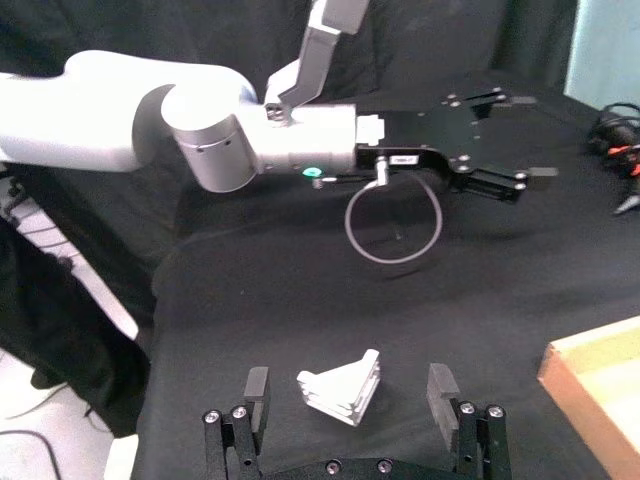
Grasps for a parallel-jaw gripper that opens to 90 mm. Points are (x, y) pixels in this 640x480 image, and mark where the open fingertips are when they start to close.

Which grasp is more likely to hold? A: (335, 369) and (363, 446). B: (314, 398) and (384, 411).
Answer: A

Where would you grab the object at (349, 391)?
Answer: [[292, 424], [400, 374]]

